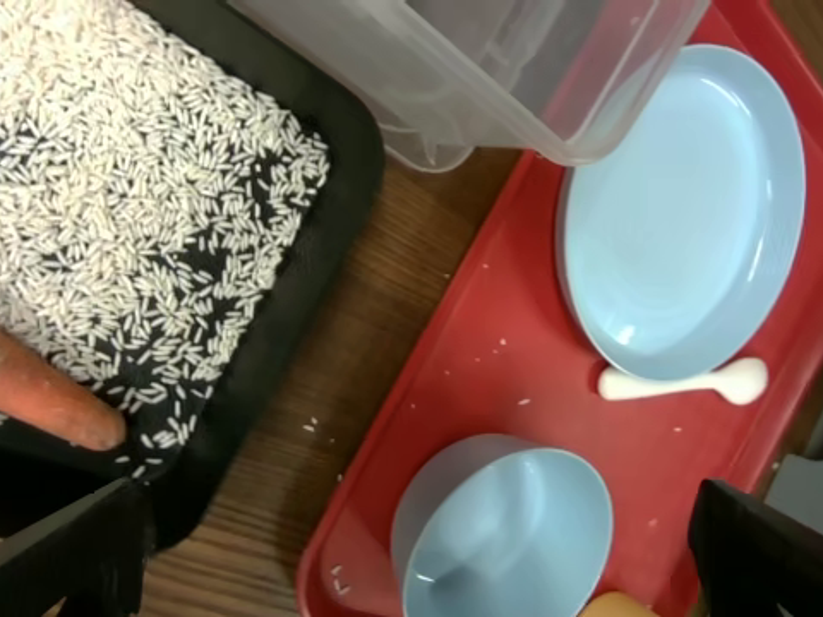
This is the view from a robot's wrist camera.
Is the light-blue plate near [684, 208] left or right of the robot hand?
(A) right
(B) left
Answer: (A) right
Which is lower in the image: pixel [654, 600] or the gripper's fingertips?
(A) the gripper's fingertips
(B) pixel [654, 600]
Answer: (B) pixel [654, 600]
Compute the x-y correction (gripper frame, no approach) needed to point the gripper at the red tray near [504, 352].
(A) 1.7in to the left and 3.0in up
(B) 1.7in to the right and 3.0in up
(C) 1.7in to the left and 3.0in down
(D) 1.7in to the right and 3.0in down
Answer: (D) 1.7in to the right and 3.0in down
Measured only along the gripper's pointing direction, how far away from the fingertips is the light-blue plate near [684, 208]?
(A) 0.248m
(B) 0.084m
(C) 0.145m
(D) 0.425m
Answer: (A) 0.248m
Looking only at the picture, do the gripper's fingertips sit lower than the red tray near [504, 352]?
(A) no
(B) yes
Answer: (B) yes
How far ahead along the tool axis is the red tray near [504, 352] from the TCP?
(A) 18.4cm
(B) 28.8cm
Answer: (A) 18.4cm
